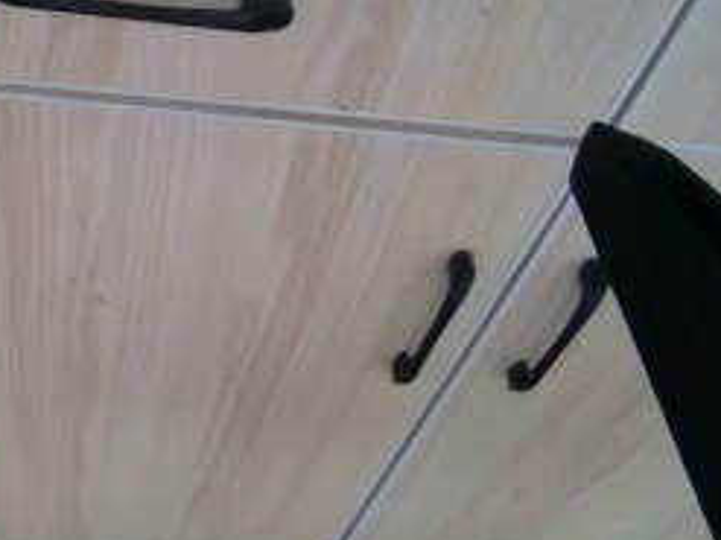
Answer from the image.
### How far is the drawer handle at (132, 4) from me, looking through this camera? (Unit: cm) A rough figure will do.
Roughly 36cm.

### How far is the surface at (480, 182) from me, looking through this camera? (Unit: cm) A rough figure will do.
Roughly 47cm.

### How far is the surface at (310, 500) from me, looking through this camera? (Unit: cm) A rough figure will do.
Roughly 76cm.

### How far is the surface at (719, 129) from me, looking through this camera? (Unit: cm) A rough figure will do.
Roughly 45cm.

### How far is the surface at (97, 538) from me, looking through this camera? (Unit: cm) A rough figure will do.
Roughly 82cm.

